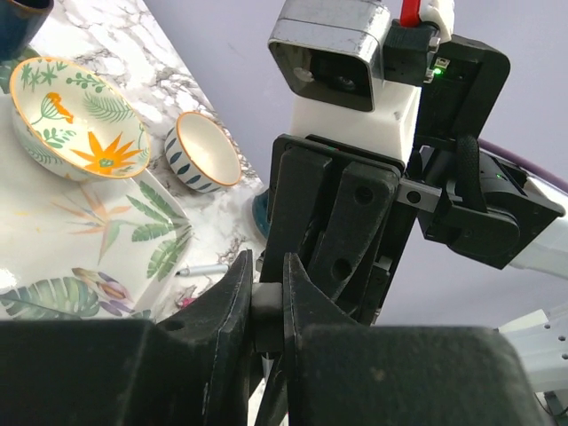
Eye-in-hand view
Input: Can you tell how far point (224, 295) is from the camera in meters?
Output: approx. 0.096 m
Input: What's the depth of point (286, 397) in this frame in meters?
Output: approx. 0.143 m
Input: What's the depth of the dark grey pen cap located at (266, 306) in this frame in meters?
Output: approx. 0.107 m
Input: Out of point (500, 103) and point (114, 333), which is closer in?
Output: point (114, 333)
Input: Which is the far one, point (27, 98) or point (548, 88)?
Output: point (548, 88)
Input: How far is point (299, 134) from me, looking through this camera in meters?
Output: approx. 0.168 m
